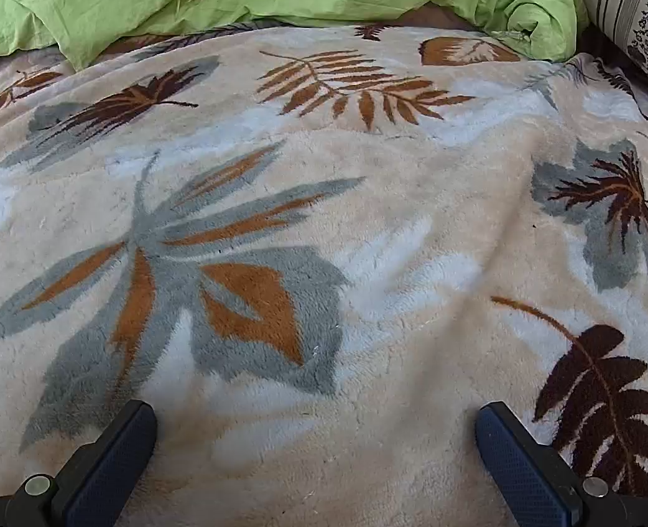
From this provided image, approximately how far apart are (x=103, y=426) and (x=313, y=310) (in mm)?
79

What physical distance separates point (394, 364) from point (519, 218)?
0.329 ft

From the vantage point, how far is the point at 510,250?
0.485 feet

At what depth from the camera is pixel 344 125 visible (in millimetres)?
208

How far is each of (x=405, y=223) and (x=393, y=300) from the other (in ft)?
0.132

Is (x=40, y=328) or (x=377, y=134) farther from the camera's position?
(x=377, y=134)

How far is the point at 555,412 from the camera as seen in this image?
0.100 meters

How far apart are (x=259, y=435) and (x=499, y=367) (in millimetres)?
79

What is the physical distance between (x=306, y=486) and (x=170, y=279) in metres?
0.089

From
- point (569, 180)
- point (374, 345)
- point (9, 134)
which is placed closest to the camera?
point (374, 345)

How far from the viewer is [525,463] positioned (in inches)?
2.79

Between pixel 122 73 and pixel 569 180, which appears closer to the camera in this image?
pixel 569 180

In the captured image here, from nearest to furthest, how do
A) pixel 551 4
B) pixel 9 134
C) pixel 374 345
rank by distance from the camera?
pixel 374 345 < pixel 9 134 < pixel 551 4

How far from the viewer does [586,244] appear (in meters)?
0.154

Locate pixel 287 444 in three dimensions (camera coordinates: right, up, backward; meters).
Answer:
(-0.010, -0.049, -0.095)

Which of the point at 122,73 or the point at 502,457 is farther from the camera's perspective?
the point at 122,73

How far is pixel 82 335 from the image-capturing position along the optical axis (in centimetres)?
11.7

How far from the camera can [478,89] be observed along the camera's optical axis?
10.29 inches

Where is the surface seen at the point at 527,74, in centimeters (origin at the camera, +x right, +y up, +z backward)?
(20.1, 19.0, -30.7)

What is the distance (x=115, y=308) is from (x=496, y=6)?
1.915ft

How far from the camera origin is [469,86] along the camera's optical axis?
263 millimetres

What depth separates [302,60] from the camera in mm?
288

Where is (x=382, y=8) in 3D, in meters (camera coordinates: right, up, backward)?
(0.070, 0.308, -0.382)
